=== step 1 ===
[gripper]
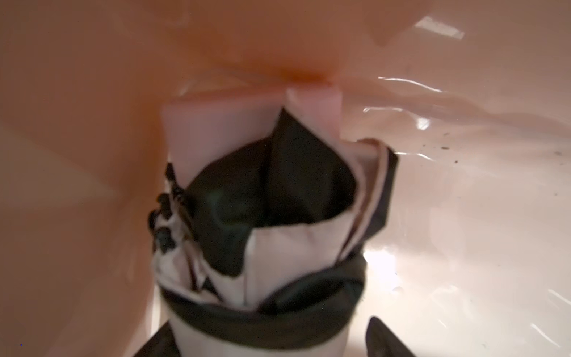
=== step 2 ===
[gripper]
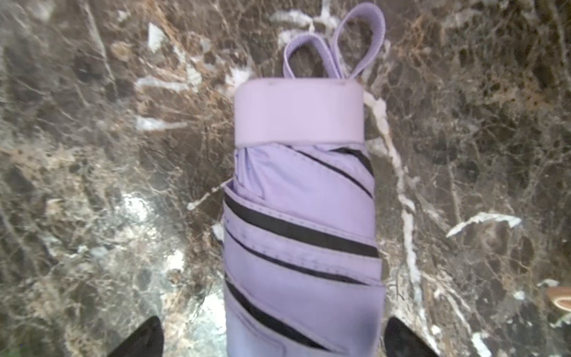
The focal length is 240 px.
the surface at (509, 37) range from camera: 5.1 in
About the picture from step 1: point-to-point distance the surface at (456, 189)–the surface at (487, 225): 1.1 in
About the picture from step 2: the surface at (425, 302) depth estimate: 5.3 in
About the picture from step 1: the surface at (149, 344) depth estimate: 2.9 in
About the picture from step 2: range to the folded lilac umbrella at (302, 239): 3.4 in
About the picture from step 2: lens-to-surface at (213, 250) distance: 4.7 in
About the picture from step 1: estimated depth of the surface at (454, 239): 5.6 in
